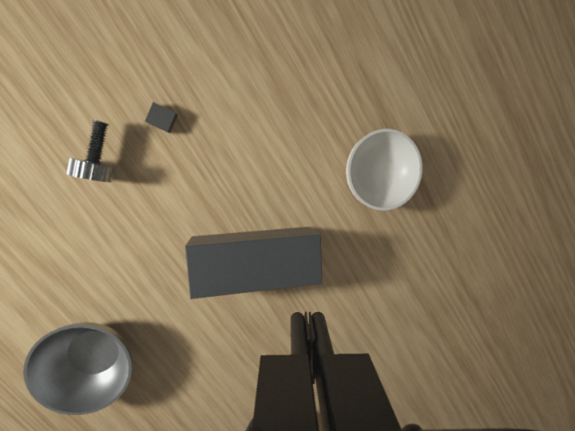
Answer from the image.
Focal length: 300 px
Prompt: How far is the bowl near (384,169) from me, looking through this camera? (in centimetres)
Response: about 36.8 centimetres

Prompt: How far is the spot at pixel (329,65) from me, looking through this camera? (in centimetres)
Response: about 34.3 centimetres

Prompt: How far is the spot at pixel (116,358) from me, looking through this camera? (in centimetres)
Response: about 33.8 centimetres

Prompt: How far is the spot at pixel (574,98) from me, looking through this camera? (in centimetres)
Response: about 40.9 centimetres

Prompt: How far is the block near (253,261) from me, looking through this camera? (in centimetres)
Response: about 30.3 centimetres

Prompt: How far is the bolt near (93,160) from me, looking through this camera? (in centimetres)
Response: about 29.1 centimetres

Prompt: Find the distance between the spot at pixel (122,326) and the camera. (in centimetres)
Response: about 33.9 centimetres

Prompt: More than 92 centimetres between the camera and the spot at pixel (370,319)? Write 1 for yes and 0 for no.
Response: 0

